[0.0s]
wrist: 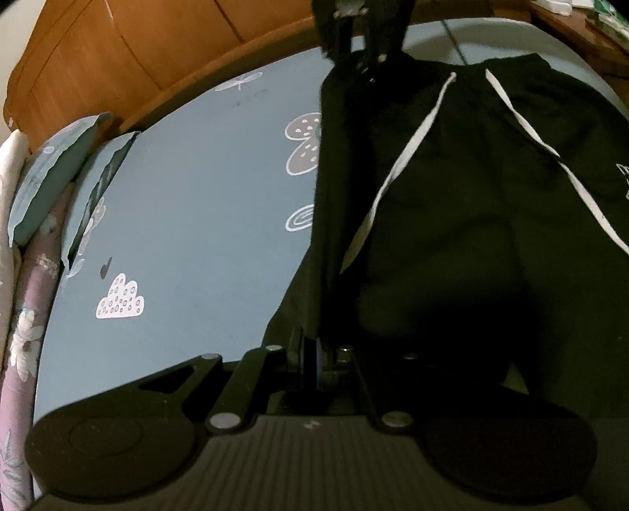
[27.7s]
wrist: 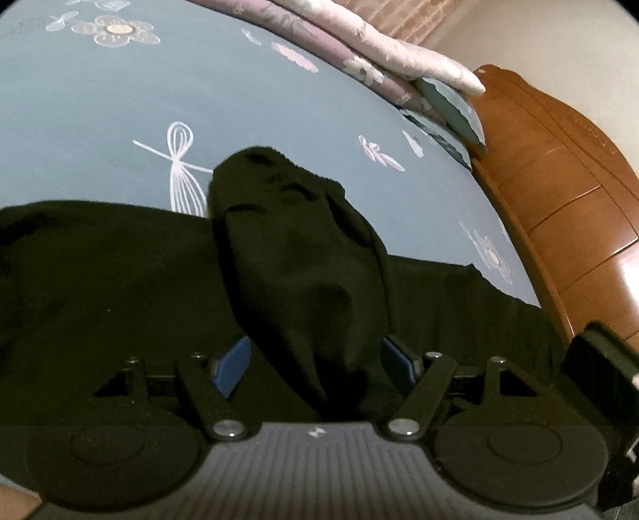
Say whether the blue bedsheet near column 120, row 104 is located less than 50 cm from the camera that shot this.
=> yes
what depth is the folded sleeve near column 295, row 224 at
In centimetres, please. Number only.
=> 21.8
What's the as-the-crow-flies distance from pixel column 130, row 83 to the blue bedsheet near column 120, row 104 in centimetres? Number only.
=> 5.4
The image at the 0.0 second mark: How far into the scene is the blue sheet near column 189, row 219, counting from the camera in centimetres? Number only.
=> 35.1
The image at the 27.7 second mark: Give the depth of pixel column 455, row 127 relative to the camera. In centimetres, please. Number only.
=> 106.6
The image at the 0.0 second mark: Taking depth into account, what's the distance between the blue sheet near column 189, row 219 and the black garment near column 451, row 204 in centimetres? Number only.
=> 30.4
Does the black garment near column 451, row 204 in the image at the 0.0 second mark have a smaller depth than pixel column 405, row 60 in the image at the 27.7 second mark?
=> yes
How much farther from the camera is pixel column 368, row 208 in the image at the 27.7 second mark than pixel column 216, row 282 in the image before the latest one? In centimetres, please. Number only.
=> 9.9
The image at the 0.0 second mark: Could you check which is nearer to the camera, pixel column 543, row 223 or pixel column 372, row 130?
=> pixel column 543, row 223
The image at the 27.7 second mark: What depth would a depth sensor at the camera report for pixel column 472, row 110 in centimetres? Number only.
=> 100.2
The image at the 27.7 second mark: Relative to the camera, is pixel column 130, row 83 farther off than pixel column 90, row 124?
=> yes
